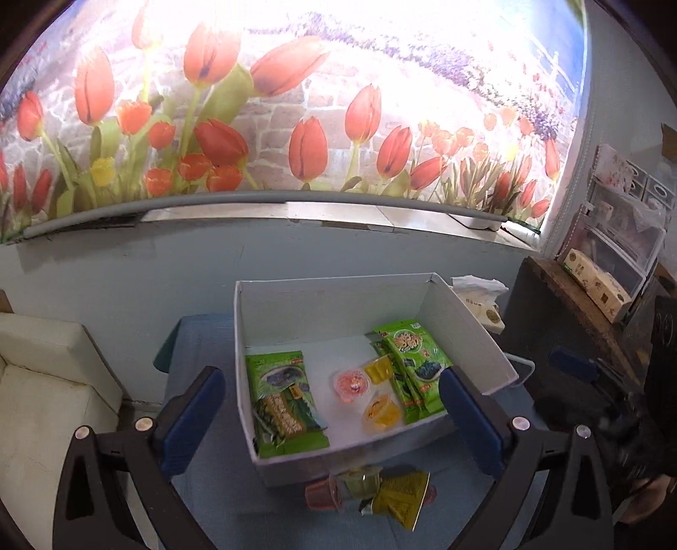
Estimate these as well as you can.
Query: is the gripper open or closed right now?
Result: The gripper is open, with its two jaws spread apart.
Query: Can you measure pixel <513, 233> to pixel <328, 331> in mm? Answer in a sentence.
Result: I get 675 millimeters.
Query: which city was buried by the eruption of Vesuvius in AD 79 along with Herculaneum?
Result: Pompeii
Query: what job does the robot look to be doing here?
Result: It looks like it's packing or unpacking small snacks using a white box.
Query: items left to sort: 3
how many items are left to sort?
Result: 3 items
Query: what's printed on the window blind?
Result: It has a print of red tulips in front of a stone wall.
